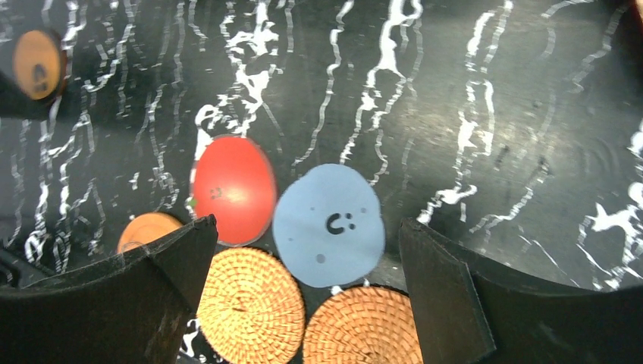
Q1. Is a small rightward camera yaw a good way to centre the orange coaster at x=152, y=225?
A) no
B) yes
A1. A

Q2. From the viewpoint of someone looking out from the camera, is the orange coaster at x=152, y=225 on their left or right?
A) right
B) left
A2. B

